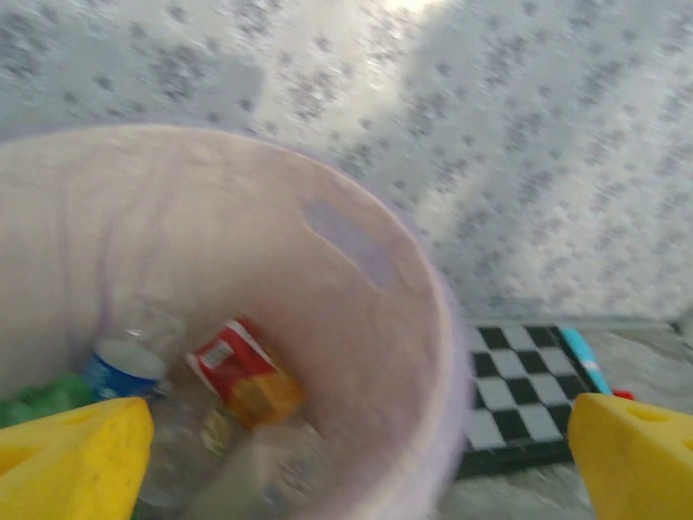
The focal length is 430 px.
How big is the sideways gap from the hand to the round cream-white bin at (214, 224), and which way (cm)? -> Compared with the fingertips, the round cream-white bin sits off to the side by 11.2 cm left.
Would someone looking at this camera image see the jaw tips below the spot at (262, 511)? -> No.
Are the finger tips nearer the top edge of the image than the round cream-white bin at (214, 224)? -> No.
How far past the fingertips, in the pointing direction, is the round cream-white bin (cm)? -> Along where the gripper points, the separation between its tips and the round cream-white bin is 24.3 cm.
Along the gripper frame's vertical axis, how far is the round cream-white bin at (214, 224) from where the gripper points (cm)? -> The up/down offset of the round cream-white bin at (214, 224) from the tool axis, in the end effector's frame, is 4.7 cm down.
